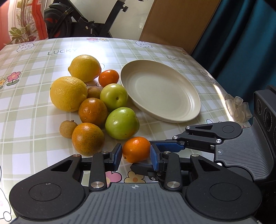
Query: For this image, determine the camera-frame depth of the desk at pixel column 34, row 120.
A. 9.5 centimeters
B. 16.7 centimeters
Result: B. 16.7 centimeters
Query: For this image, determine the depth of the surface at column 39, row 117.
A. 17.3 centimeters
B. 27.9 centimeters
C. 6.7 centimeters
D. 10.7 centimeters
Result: A. 17.3 centimeters
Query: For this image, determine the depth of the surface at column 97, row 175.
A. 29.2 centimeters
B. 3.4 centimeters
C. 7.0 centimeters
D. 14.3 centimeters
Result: C. 7.0 centimeters
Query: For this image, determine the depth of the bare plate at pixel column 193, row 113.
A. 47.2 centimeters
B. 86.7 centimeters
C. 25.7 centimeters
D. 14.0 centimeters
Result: C. 25.7 centimeters
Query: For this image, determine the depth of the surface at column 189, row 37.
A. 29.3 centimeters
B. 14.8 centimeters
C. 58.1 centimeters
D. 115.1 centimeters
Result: C. 58.1 centimeters
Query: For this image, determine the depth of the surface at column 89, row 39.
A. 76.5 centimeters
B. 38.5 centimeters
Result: B. 38.5 centimeters
